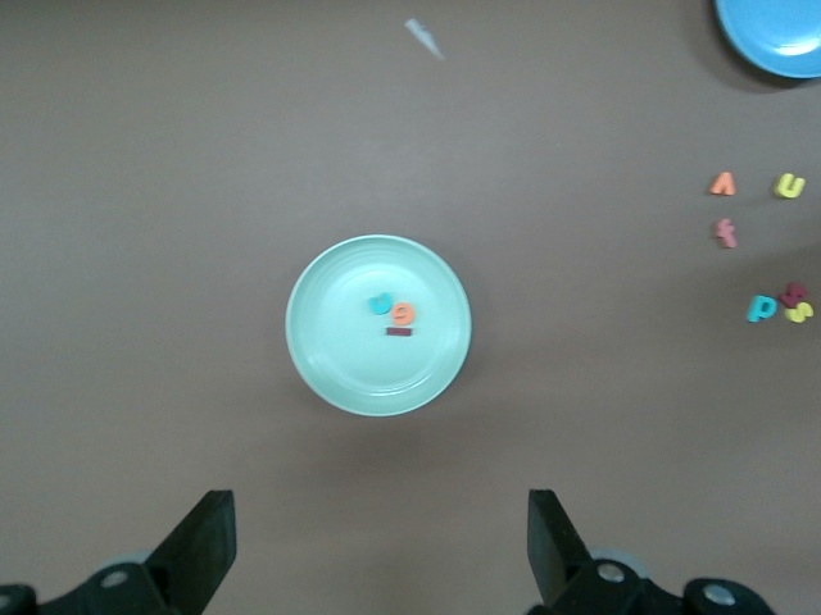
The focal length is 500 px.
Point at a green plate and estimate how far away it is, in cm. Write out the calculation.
Pixel: (368, 372)
Opposite edges: (286, 326), (470, 326)
Size in the image = 470 - 286 = 184 px
Physical size ≈ 19.7 cm
Distance from the camera = focal length × physical size / size in the image = 500 × 19.7 / 184 = 53.5 cm
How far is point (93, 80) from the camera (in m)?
0.522
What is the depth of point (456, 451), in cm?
57.9
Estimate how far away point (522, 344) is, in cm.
56.7
